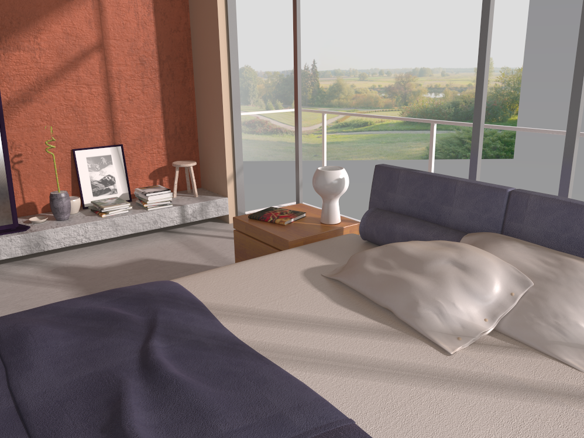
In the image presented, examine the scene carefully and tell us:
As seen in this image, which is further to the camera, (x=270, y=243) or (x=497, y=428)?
(x=270, y=243)

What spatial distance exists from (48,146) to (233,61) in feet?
6.01

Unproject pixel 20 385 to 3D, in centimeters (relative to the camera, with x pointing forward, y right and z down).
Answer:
(156, -82, 50)

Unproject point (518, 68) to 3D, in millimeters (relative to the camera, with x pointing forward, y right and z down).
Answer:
(20539, 8969, -5949)

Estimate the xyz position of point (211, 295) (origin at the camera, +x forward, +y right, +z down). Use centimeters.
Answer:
(222, -34, 33)

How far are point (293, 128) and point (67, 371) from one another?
2057 cm

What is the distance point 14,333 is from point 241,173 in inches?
136

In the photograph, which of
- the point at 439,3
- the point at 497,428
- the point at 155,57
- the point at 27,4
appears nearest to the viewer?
the point at 497,428

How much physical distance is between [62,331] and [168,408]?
0.67 meters

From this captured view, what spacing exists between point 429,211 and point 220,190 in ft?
9.68

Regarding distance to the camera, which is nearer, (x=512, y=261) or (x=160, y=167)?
(x=512, y=261)

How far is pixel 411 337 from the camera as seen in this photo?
72.8 inches

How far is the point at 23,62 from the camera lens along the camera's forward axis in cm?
435

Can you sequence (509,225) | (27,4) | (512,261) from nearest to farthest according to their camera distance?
(512,261), (509,225), (27,4)

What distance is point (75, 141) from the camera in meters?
4.73

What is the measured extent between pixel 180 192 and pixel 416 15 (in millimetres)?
17720

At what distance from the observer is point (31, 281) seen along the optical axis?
3.87 meters

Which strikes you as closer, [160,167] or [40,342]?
[40,342]

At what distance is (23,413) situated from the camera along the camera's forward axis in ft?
4.73

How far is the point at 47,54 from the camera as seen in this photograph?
444cm

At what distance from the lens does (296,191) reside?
4.40 metres

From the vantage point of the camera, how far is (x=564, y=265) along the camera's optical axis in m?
1.91

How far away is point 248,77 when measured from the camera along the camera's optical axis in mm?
21258
